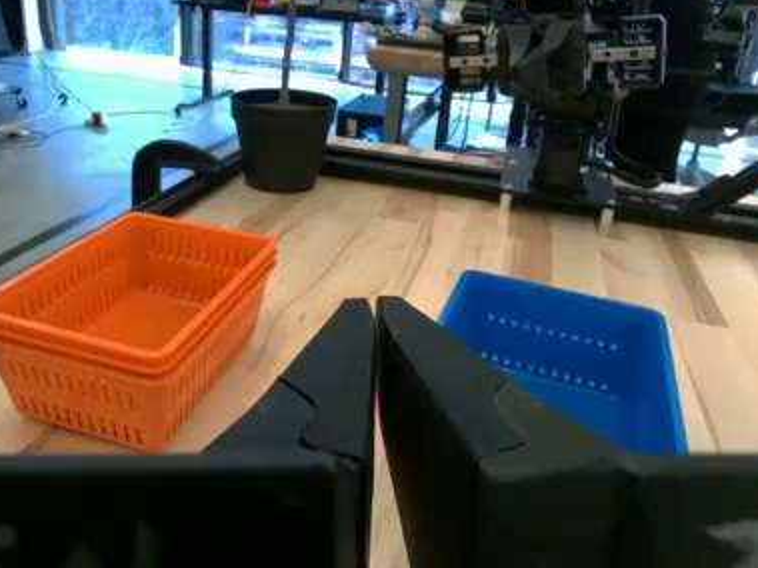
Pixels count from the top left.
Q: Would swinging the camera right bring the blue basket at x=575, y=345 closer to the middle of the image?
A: Yes.
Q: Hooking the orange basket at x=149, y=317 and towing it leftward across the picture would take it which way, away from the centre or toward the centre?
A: Away from the centre.
